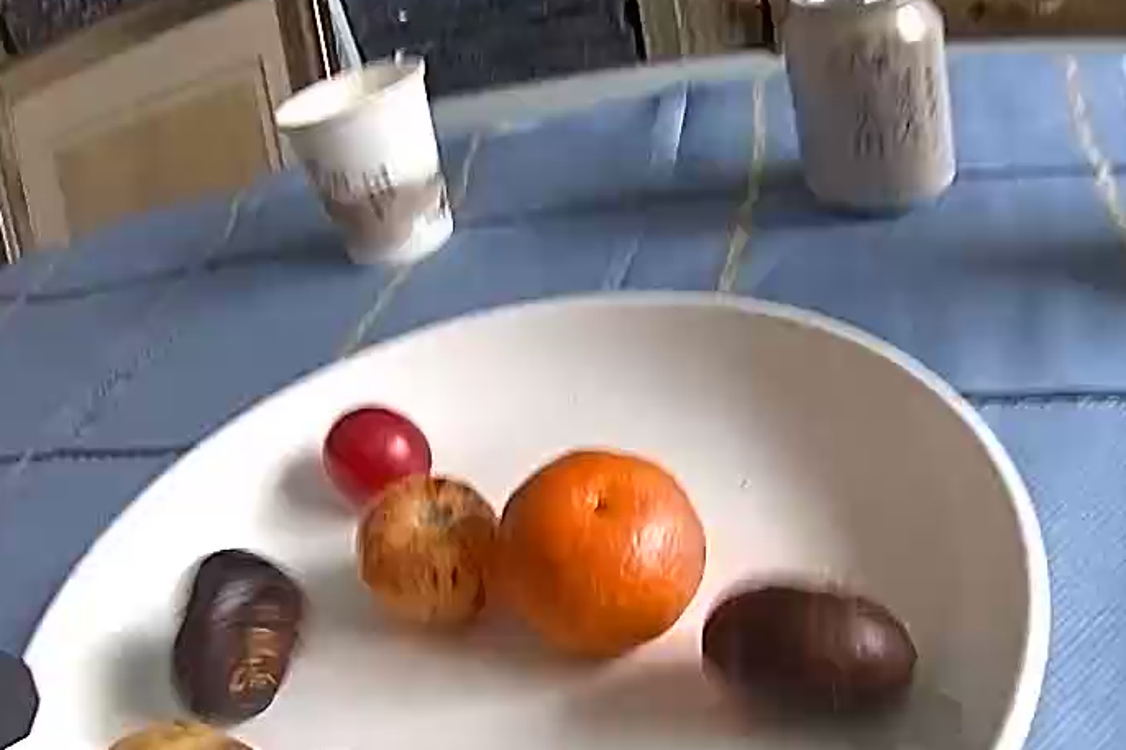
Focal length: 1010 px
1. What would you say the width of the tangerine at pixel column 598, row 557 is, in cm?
4.5 cm
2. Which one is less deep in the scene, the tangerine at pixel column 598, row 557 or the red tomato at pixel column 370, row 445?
the tangerine
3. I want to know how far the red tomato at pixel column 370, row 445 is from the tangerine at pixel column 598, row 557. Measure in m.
0.104 m
